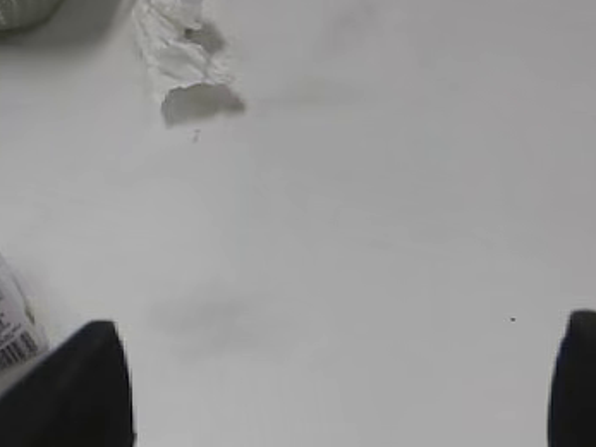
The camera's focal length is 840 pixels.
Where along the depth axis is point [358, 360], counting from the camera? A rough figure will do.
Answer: 38 cm
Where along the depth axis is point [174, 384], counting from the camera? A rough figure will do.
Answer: 37 cm
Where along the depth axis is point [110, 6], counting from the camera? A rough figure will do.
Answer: 53 cm
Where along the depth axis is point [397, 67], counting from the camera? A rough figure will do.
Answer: 49 cm
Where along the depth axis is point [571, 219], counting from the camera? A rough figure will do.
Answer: 42 cm
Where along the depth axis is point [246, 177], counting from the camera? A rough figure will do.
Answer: 44 cm
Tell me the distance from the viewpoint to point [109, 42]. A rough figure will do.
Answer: 51 cm
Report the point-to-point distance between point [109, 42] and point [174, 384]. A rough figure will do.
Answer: 23 cm
